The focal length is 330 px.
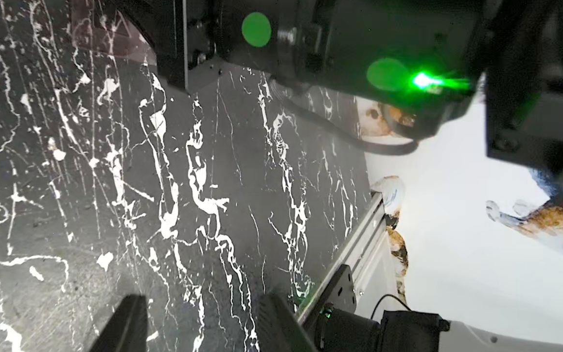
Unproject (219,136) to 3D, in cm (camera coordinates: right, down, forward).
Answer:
(-5.9, -3.5, 29.9)

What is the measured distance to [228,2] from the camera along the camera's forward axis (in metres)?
0.15

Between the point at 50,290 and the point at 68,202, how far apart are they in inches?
1.89

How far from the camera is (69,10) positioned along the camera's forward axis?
17.3cm

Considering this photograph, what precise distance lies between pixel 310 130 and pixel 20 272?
360mm

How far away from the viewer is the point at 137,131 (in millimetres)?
223

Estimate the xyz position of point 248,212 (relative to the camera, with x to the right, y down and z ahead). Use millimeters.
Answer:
(-36, 33, 341)

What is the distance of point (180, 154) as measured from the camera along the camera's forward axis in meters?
0.26

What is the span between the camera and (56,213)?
176 millimetres

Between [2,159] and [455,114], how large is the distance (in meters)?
0.22

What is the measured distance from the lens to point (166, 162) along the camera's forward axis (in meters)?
0.25

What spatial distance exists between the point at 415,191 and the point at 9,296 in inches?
25.53

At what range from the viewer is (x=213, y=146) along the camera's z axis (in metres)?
0.29

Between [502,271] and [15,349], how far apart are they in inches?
27.73

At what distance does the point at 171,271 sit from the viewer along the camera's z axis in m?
0.26

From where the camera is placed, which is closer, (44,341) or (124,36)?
(44,341)

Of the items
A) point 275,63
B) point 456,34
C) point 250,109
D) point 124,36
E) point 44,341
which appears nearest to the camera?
point 456,34

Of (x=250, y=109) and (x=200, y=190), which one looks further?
(x=250, y=109)

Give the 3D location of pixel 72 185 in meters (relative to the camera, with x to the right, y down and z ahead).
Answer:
(-0.130, 0.007, 0.184)

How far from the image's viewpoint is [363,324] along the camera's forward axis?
44.3 cm

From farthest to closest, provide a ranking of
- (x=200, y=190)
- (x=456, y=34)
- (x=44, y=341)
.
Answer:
(x=200, y=190) > (x=44, y=341) > (x=456, y=34)

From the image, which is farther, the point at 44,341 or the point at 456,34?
the point at 44,341

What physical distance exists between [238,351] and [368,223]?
364 mm
